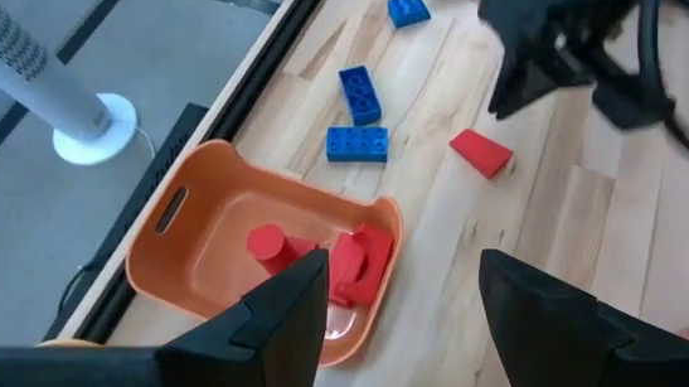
The depth of the spot at (x=588, y=155) is 42 centimeters.
In this photo, of the spot at (x=76, y=267) and the spot at (x=615, y=81), the more distant one is the spot at (x=76, y=267).
The camera's distance to the spot at (x=217, y=59) comes out to 162 centimeters.
The spot at (x=362, y=368) is at a depth of 36 centimeters.
Along the camera's viewing axis, the spot at (x=110, y=124) is 151 centimeters out.
The distance between the lens and the spot at (x=510, y=368) is 9 centimeters.
distance from the spot at (x=76, y=267) to the spot at (x=110, y=124) is roughly 51 centimeters
